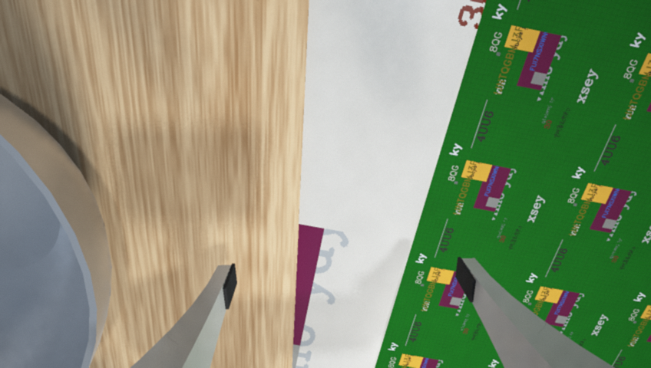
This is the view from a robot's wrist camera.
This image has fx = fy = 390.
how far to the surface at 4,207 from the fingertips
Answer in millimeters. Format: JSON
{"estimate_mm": 194}
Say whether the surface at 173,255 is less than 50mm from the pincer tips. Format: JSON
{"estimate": false}
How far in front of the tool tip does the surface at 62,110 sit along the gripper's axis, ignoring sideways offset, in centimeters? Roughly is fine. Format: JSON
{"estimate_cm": 6}
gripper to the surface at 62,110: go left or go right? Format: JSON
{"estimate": "left"}
